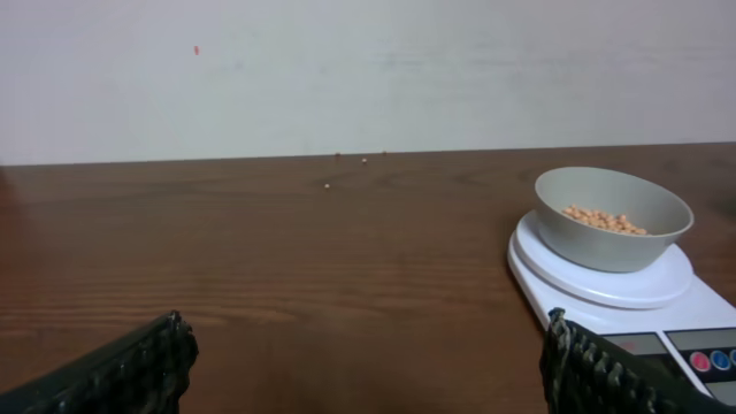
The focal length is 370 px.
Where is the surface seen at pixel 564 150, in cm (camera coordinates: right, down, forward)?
(31.9, -9.5, 61.6)

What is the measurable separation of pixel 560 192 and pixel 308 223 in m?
0.267

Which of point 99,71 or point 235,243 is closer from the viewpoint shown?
point 235,243

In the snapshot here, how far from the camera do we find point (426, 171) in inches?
21.38

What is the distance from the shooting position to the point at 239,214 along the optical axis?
0.444 meters

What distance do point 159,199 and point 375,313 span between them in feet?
1.101

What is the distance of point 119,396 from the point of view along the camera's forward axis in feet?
0.229

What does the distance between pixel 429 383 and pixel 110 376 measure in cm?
22.9

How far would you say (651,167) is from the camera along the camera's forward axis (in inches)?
22.02

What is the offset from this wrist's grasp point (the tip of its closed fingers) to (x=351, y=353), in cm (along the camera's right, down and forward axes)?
(-1.4, 7.6, 18.4)

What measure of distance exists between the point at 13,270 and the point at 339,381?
0.344 m

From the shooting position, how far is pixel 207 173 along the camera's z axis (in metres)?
0.539

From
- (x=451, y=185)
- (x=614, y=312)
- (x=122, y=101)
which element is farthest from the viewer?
(x=122, y=101)

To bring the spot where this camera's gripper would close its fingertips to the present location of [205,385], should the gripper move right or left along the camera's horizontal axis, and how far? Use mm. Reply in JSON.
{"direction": "left", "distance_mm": 114}

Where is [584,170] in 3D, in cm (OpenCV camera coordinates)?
(20.8, -3.6, 36.2)

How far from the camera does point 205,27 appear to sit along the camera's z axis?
1.658ft

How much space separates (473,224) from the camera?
42.7 cm

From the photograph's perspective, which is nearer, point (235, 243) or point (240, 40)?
point (235, 243)

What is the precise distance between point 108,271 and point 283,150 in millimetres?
312

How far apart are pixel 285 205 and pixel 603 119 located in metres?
0.531

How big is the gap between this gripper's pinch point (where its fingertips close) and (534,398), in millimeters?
211

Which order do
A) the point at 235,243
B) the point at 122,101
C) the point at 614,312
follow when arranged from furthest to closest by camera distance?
the point at 122,101, the point at 235,243, the point at 614,312

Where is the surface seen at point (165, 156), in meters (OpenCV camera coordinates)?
(-0.330, -0.081, 0.595)

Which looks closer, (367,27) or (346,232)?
(346,232)

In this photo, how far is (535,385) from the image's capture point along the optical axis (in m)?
0.257

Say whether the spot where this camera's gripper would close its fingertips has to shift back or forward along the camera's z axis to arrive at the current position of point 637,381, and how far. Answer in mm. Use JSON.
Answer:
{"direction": "back", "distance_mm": 30}

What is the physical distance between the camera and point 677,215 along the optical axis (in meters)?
0.301
